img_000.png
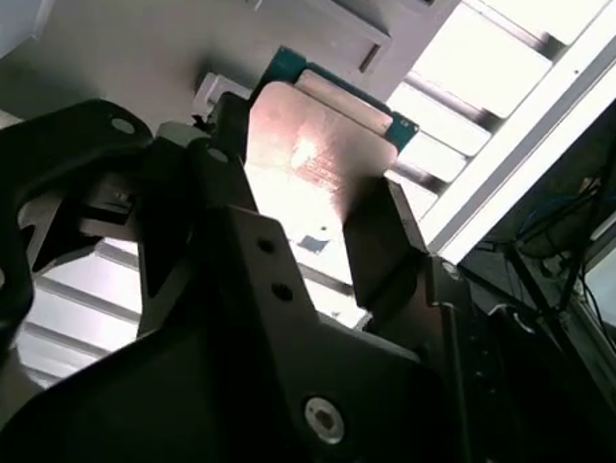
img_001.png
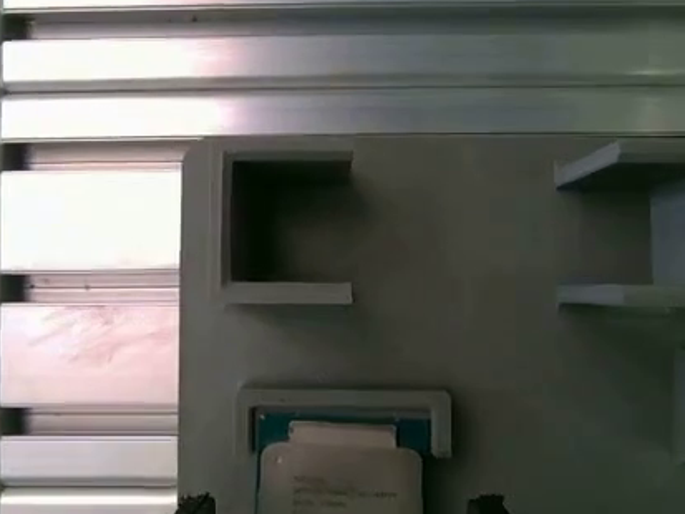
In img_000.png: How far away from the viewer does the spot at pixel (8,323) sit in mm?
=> 61 millimetres
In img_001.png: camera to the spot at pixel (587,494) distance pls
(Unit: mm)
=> 190 millimetres
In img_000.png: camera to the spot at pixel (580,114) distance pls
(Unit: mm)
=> 249 millimetres
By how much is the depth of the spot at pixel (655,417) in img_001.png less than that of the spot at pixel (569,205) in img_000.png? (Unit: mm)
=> 1037 millimetres
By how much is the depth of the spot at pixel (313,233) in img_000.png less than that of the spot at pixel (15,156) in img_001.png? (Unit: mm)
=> 37 millimetres
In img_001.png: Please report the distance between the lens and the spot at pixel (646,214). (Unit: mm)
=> 194 millimetres
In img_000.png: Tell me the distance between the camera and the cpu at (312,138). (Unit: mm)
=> 141 millimetres
